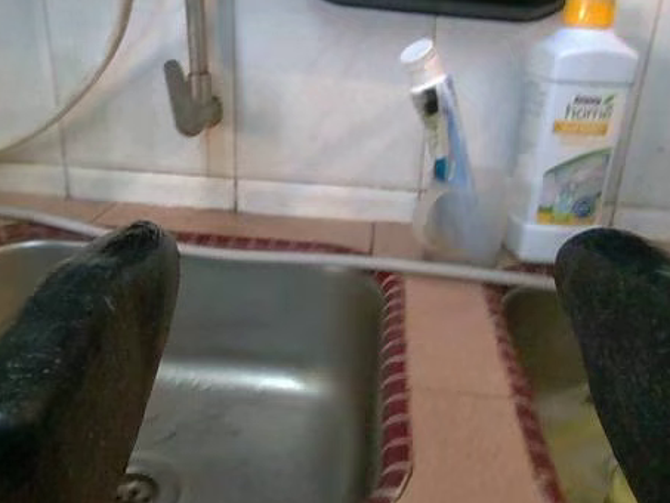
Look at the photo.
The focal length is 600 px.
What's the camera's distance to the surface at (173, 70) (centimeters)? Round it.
51 centimeters
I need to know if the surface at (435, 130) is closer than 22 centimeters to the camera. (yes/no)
no
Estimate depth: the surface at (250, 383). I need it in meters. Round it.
0.60 meters
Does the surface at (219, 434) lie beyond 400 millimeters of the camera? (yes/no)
yes
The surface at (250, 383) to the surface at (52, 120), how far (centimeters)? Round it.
34 centimeters
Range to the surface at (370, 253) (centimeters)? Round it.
55 centimeters
